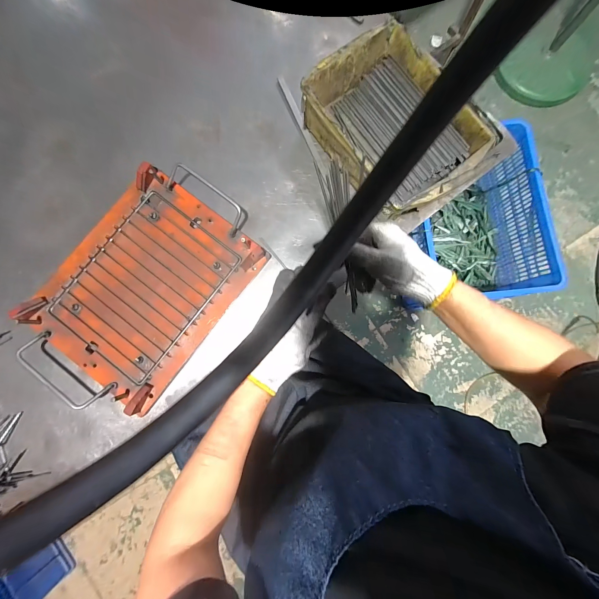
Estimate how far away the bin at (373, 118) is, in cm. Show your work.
Edges: (334, 52), (451, 182)
True span ≈ 26.7 cm
Span in the image = √((451 - 334)² + (182 - 52)²) = 175 px
Focal length ≈ 270 px
Distance = focal length × true span / span in the image = 270 × 26.7 / 175 = 41.2 cm
